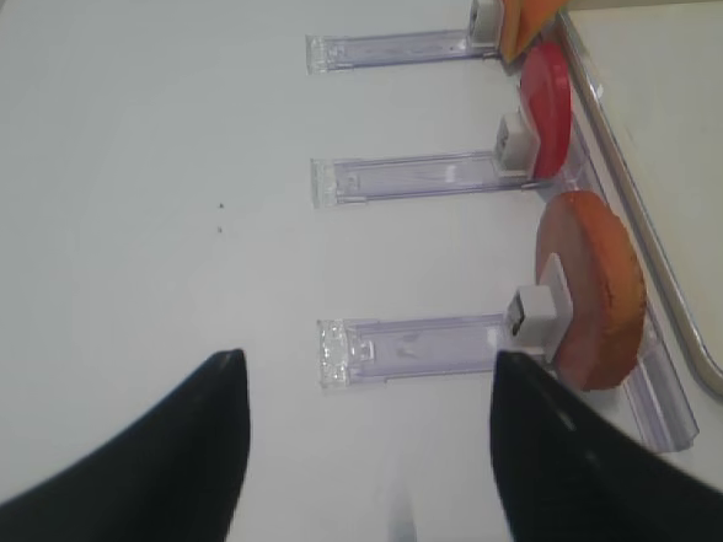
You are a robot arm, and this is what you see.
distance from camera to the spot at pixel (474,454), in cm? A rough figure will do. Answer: 31 centimeters.
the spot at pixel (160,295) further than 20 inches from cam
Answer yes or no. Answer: No.
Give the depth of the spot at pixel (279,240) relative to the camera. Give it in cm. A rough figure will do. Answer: 39 centimeters.
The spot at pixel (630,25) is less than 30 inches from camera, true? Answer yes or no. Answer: Yes.
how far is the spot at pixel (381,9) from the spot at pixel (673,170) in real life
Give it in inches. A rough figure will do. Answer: 11 inches.
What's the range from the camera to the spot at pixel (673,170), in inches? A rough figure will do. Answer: 15 inches.
